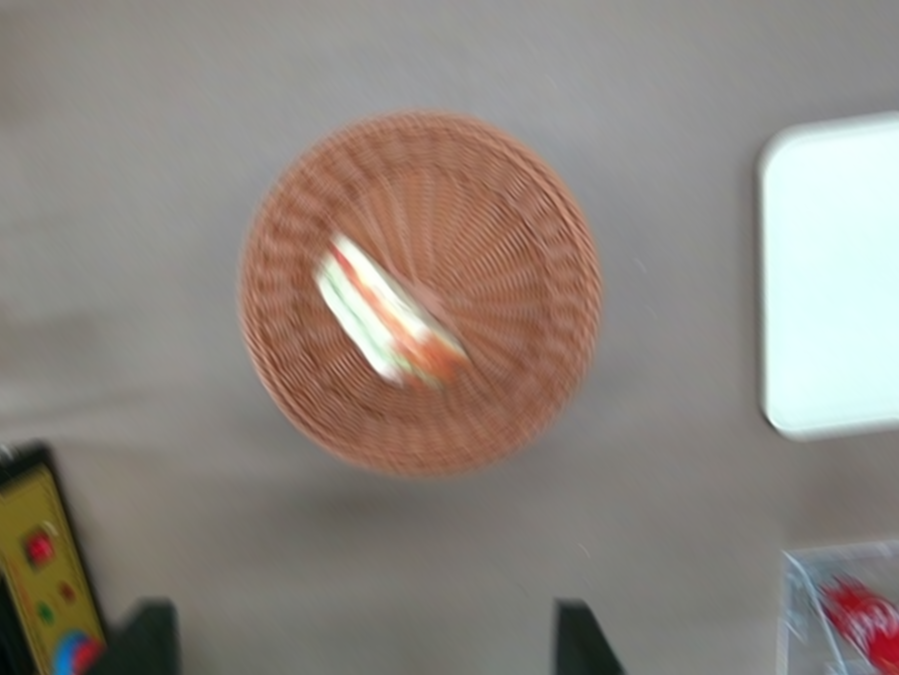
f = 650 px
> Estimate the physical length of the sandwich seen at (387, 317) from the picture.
Roughly 0.144m
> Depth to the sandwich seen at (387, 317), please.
Roughly 0.471m
